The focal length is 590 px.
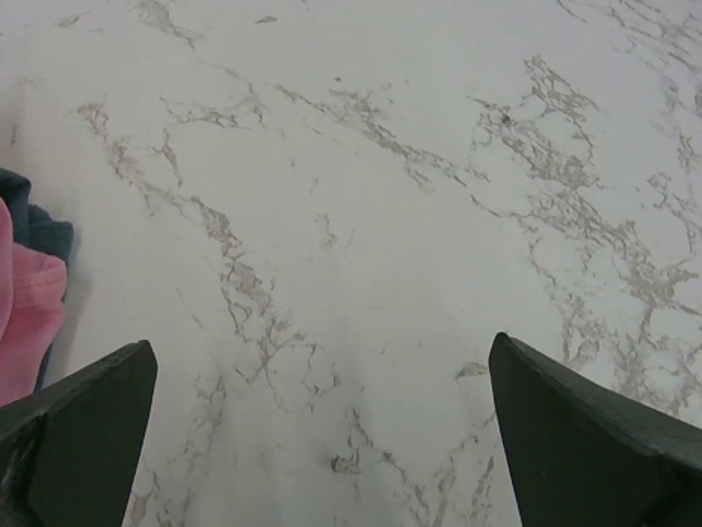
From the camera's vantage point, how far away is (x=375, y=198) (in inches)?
10.78

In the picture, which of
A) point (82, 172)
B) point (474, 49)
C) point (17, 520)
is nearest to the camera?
point (17, 520)

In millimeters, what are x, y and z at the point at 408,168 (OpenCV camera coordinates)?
(27, -45, 285)

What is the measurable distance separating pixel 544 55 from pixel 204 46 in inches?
7.37

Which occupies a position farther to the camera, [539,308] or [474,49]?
[474,49]

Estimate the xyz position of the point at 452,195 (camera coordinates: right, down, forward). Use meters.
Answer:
(0.046, -0.031, 0.278)

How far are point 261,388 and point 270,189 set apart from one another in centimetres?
9.6

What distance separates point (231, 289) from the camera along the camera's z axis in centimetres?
24.4

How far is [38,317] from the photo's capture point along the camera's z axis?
0.683 feet

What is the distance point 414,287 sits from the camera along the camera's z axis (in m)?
0.250

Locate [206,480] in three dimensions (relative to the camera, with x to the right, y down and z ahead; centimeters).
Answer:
(-5.1, 7.6, 20.3)

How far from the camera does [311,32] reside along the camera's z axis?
0.333m

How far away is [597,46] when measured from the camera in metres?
0.342

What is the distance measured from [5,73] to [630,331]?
1.067 feet

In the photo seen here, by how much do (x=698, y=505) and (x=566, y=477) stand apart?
0.124ft

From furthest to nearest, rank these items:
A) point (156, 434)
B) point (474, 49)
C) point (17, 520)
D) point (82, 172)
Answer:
point (474, 49), point (82, 172), point (156, 434), point (17, 520)

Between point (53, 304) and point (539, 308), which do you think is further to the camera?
point (539, 308)

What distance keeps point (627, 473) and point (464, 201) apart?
20.2 centimetres

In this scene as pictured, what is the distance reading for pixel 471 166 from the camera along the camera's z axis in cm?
28.8

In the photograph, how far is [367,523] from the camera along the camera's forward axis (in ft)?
0.654

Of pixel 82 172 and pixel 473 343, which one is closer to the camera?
pixel 473 343

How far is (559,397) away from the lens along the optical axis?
106mm

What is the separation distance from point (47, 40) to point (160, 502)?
25.6 centimetres
